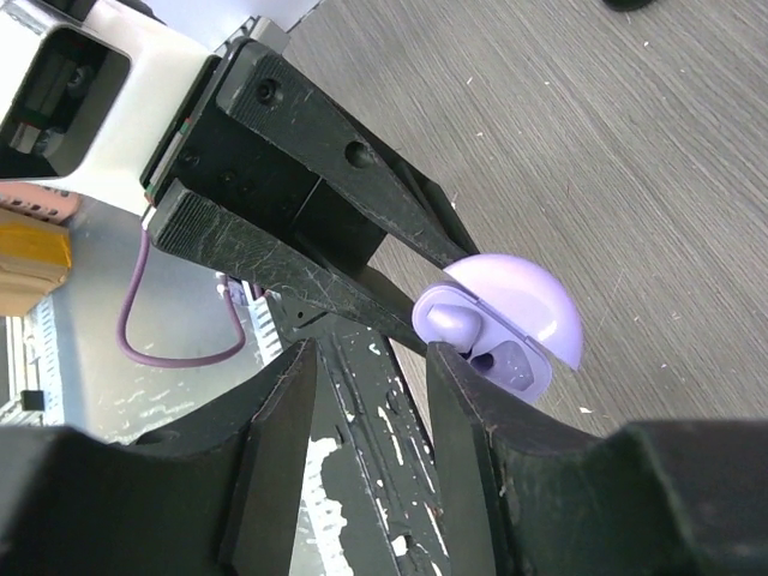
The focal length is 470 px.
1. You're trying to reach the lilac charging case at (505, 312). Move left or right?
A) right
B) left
A
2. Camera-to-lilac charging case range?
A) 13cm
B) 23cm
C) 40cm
A
